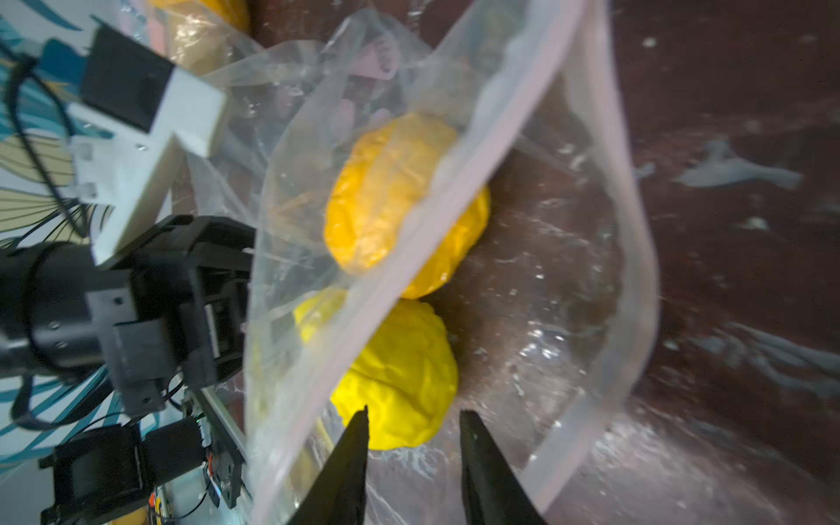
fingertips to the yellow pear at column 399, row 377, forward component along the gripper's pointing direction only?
Approximately 1.1 inches.
